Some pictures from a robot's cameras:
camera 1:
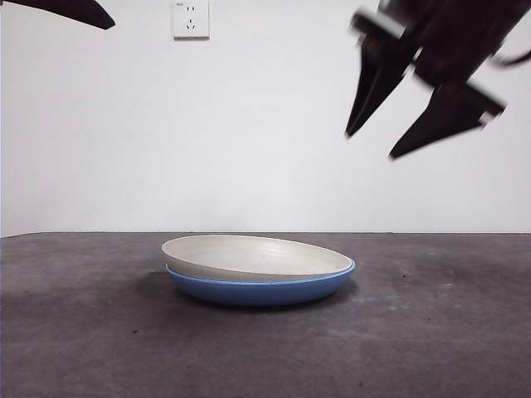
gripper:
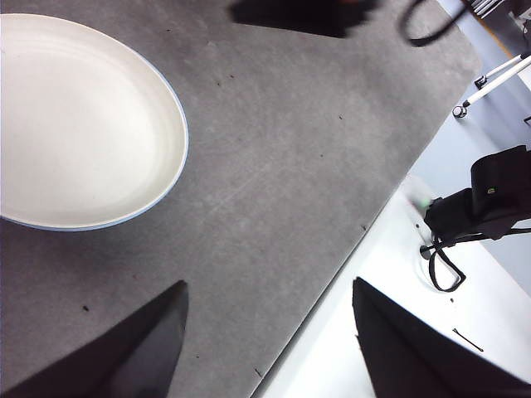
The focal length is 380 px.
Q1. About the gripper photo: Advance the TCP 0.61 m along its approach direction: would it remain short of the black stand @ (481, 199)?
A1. no

